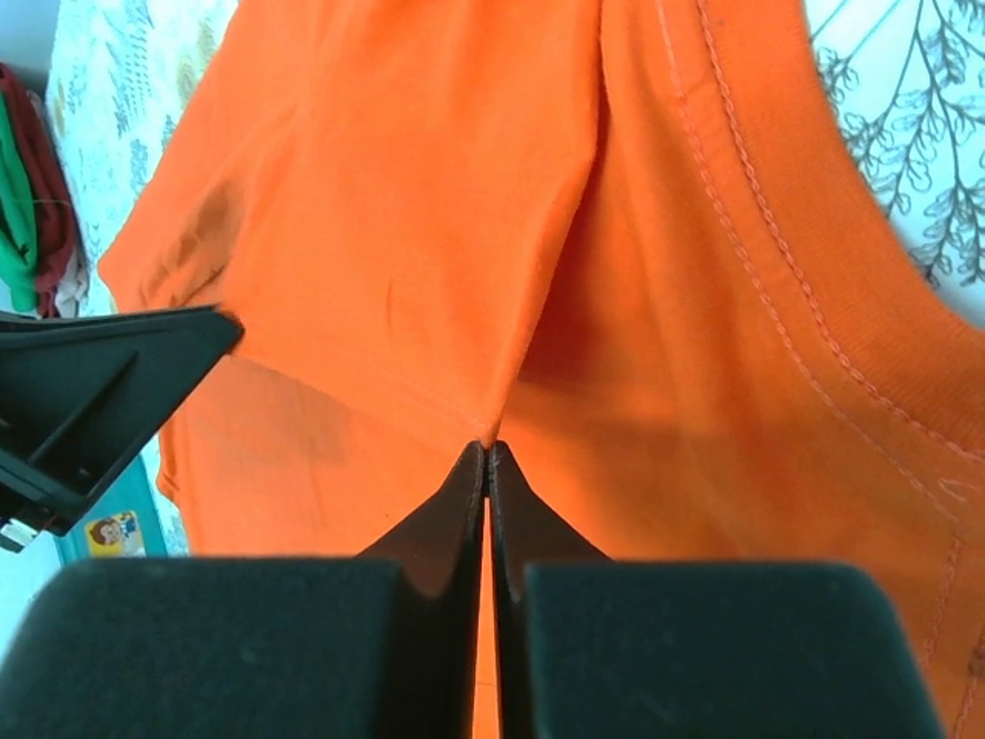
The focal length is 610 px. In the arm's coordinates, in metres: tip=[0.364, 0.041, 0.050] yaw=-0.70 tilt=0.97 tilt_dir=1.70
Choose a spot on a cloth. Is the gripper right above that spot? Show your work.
Cloth: pixel (579, 231)
Going straight down, the gripper lands at: (579, 420)
Error right in the picture ≈ 0.000 m
Error up in the picture ≈ 0.052 m
Picture right, in the arm's axes = (cos(yaw), sin(yaw)) = (cos(-0.70), sin(-0.70)) = (0.765, -0.644)
Picture up, in the arm's axes = (-sin(yaw), cos(yaw)) = (0.644, 0.765)
Move = error right × picture right + error up × picture up = 0.000 × (0.765, -0.644) + 0.052 × (0.644, 0.765) = (0.033, 0.040) m
Goal = tip + move = (0.364, 0.041) + (0.033, 0.040) = (0.397, 0.081) m
Distance to move = √(0.033² + 0.040²) = 0.052 m
Lined up (within 0.02 m)? 0.052 ≥ 0.02, so no
